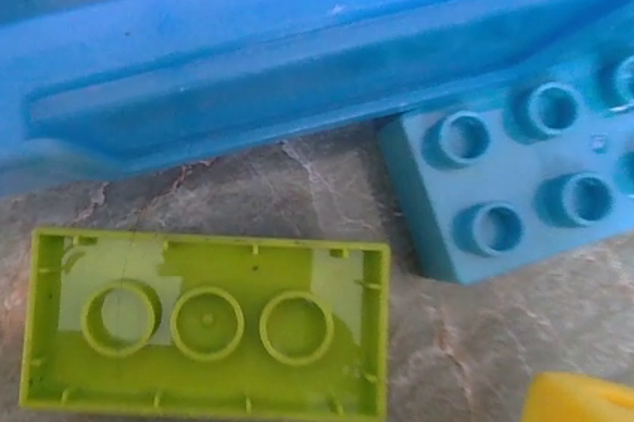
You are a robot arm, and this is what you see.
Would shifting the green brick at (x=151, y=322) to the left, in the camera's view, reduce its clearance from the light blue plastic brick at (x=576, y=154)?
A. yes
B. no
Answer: B.
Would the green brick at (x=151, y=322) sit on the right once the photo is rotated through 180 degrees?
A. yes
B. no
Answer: A.
